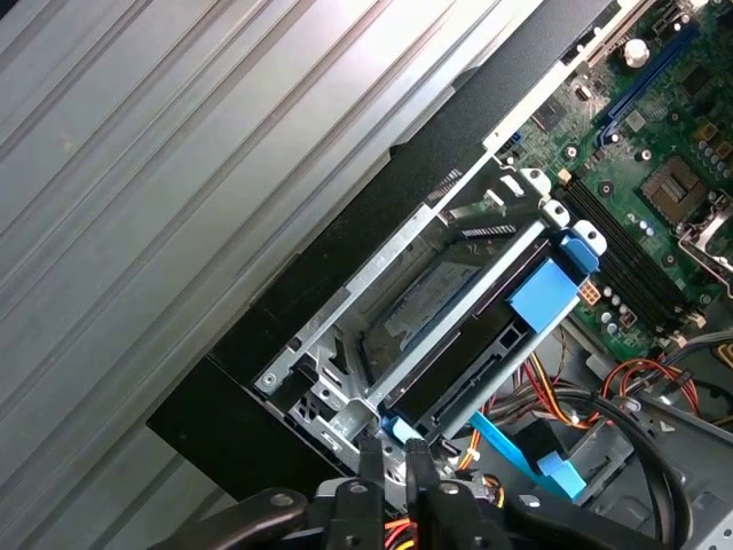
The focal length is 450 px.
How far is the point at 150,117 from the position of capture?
0.322m

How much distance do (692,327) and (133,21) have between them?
0.461 m

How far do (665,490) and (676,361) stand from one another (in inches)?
4.73

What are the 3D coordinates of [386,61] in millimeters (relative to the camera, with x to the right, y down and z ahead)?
(15, -162, 332)

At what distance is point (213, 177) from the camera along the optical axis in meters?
0.329

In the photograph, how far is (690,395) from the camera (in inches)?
12.21

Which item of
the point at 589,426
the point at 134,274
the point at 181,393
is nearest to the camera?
the point at 181,393

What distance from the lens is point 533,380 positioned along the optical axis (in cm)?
28.0

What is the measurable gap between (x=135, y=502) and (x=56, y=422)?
0.085 metres

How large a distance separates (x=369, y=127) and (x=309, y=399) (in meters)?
0.221

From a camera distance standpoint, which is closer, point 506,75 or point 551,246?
point 506,75

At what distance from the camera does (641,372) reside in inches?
13.64

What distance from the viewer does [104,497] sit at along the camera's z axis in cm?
34.1

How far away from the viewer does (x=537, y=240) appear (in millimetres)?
197

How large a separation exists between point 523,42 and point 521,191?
0.059 m

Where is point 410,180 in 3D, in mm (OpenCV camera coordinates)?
(16, -37, 165)

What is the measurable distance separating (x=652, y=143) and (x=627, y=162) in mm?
24

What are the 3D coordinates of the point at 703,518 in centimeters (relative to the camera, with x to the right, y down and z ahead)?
(17.9, 12.6, 23.8)

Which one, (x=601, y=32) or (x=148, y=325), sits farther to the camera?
(x=148, y=325)

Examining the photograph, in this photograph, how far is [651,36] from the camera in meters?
0.322

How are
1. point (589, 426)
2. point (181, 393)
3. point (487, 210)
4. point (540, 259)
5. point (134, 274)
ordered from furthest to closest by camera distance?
point (134, 274), point (589, 426), point (487, 210), point (540, 259), point (181, 393)

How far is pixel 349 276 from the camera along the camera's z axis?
0.546 ft

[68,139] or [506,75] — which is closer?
[506,75]
